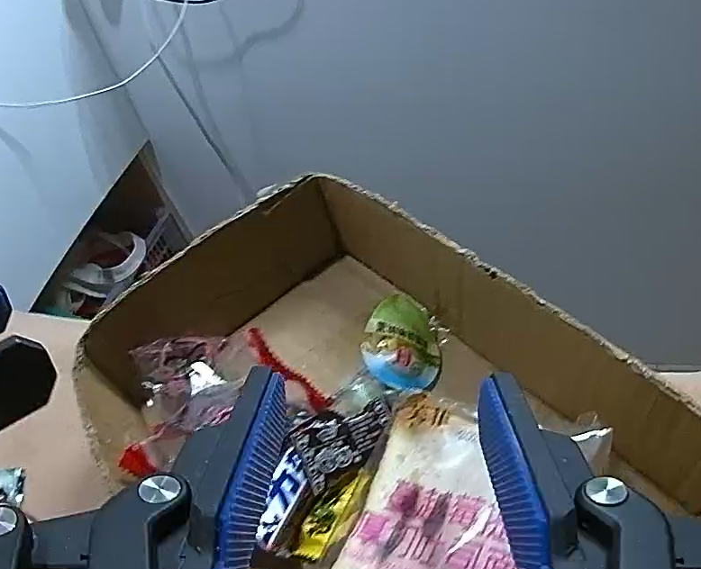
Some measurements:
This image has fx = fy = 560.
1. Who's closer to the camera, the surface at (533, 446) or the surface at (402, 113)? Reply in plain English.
That would be the surface at (533, 446).
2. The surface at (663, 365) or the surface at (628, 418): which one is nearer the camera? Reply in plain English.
The surface at (628, 418) is the nearer one.
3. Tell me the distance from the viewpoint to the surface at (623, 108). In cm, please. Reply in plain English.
52.5 cm from the camera.
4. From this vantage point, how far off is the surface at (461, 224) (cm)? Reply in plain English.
72.6 cm from the camera.
